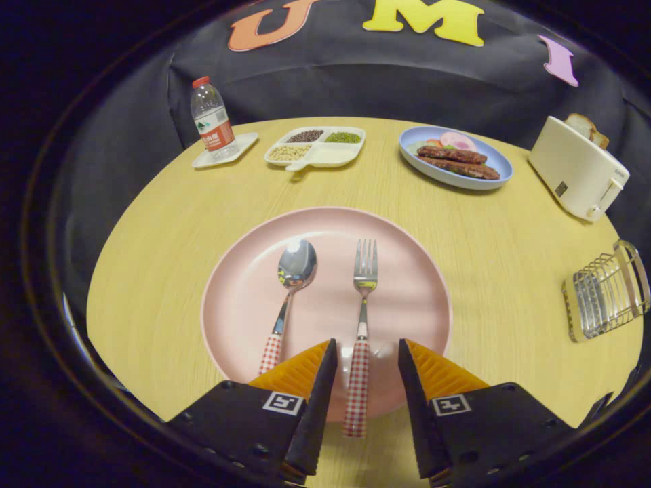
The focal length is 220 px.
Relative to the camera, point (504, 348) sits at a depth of one hundred twenty-six millimetres.
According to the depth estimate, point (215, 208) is two hundred eighty-one millimetres from the camera.
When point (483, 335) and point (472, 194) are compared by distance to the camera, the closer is point (483, 335).
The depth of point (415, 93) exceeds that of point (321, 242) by two hundred eight millimetres.
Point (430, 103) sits four hundred thirty-four millimetres from the camera.
